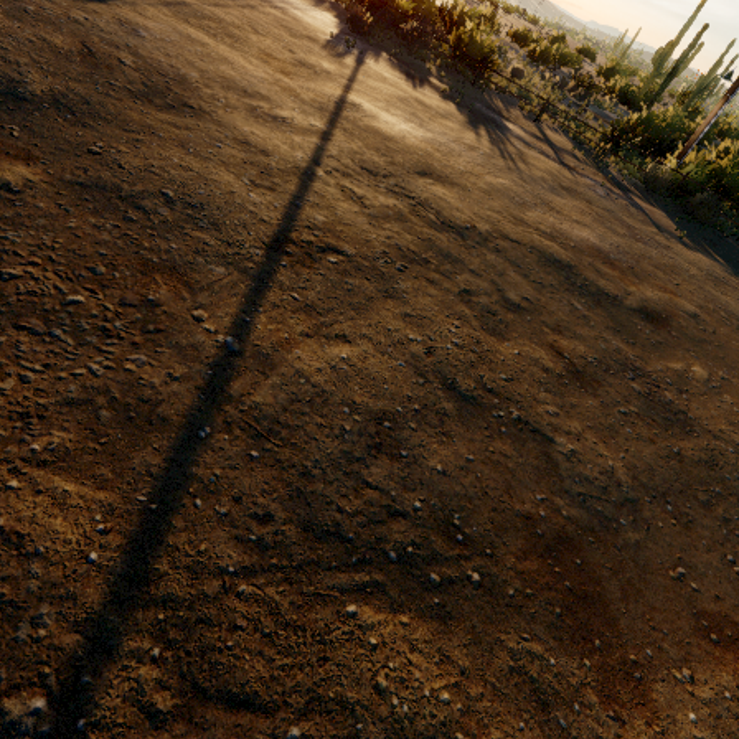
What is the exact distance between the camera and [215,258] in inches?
187

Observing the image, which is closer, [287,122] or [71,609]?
[71,609]

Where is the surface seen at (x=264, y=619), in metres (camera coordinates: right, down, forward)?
(-0.55, 1.29, 2.74)

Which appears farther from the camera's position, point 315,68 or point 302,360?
point 315,68

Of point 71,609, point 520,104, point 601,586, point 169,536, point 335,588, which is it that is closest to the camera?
point 71,609

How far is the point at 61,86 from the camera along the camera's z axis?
226 inches

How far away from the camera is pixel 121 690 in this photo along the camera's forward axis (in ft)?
7.45

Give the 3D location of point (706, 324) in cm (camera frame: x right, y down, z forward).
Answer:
(578, -79, 927)

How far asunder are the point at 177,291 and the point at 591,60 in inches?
3700

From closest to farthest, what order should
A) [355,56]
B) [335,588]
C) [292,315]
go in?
1. [335,588]
2. [292,315]
3. [355,56]

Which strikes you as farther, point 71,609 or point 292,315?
point 292,315

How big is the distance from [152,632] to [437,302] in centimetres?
429

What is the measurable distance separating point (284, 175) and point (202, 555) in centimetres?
503

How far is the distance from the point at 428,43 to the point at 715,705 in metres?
19.5

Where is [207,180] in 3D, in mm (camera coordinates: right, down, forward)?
(-1767, -2051, 5603)

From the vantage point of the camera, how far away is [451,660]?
302 centimetres

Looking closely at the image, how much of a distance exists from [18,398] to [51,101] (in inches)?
164

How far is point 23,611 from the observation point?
7.59 feet

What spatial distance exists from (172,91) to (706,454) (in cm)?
789

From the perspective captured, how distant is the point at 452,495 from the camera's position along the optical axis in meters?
3.90

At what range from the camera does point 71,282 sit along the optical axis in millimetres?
3823

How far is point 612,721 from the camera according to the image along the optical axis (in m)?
3.17

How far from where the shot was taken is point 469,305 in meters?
6.13
